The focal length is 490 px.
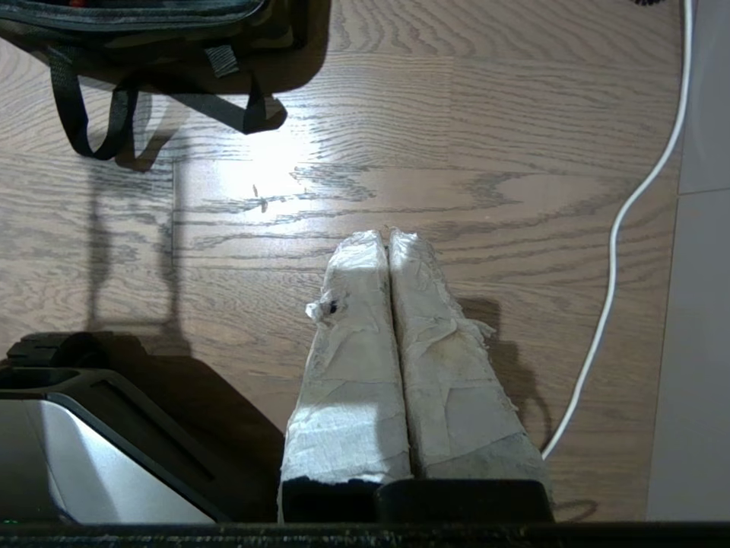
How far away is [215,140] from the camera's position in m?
0.580

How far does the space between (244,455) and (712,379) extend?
54.3cm

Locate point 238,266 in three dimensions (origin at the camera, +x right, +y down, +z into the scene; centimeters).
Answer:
(-15.6, -0.9, 59.4)

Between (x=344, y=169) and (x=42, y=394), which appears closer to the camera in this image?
(x=42, y=394)

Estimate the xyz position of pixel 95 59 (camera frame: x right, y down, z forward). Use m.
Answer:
(-0.272, -0.216, 0.476)

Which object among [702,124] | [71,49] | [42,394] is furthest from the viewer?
[702,124]

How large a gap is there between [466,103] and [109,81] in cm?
42.7

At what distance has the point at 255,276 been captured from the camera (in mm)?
595

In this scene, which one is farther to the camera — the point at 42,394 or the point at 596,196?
the point at 596,196

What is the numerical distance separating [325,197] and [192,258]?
18.0 centimetres

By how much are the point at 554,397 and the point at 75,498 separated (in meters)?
0.523

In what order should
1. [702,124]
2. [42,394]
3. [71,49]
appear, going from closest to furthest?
[42,394], [71,49], [702,124]

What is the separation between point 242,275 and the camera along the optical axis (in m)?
0.594

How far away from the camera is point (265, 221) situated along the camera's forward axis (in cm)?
59.0

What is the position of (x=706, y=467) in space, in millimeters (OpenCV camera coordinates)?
(366, 208, 533)

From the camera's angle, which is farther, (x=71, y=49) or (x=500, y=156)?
(x=500, y=156)

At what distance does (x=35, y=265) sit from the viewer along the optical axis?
1.919 feet

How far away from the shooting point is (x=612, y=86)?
0.587 m

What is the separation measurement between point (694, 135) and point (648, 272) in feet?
0.539

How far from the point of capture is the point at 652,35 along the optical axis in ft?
1.915

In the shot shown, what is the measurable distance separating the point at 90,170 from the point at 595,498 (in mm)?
755

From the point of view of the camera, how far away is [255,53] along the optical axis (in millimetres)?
534

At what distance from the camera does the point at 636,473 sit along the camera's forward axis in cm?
63.1
